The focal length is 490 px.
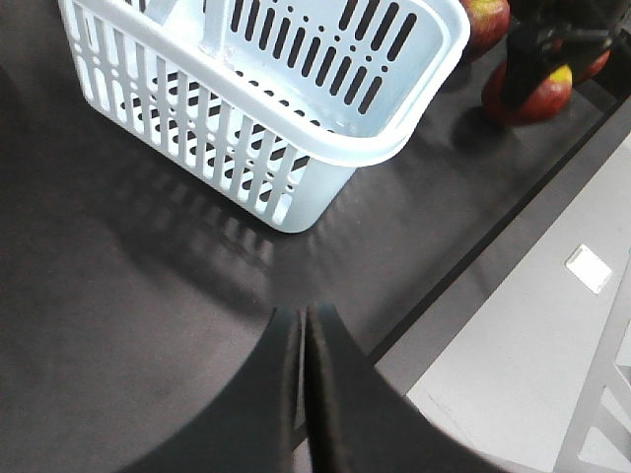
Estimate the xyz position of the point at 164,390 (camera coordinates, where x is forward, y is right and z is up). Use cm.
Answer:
(30.8, -8.6, -11.0)

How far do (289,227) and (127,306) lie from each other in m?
0.128

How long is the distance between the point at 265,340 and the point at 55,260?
0.946ft

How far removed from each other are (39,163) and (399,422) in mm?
375

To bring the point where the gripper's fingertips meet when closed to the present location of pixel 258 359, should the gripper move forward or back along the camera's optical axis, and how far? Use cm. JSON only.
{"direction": "back", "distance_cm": 3.1}

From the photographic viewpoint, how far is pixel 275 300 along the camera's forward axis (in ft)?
1.180

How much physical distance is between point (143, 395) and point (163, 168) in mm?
176

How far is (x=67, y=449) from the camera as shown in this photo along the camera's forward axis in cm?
27.9

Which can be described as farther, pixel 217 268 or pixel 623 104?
pixel 623 104

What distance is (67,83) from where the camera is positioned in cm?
42.1

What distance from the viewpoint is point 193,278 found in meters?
0.354

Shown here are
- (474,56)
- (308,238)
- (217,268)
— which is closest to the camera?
(217,268)

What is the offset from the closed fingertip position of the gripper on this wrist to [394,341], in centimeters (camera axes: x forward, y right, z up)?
(20.7, 6.2, -5.5)

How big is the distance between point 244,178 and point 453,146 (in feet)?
0.807

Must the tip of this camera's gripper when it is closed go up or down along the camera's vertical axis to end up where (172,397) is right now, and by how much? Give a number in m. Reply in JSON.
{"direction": "down", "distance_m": 0.084}

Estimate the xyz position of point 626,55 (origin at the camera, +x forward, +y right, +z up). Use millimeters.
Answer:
(596, 392, 191)

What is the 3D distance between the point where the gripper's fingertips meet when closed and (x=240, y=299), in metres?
0.239

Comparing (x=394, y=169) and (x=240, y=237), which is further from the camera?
(x=394, y=169)

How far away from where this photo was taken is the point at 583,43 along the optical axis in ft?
1.390

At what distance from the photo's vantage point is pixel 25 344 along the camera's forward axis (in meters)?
0.303

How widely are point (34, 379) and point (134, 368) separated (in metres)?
0.056

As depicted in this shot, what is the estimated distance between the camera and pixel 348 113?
463 millimetres

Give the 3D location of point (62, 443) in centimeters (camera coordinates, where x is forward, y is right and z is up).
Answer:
(28.0, -13.5, -13.0)

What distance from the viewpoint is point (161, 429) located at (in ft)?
0.971

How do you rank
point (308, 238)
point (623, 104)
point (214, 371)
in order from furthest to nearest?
point (623, 104)
point (308, 238)
point (214, 371)

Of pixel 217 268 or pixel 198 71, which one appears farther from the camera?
pixel 217 268

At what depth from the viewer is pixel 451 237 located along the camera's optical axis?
1.416ft
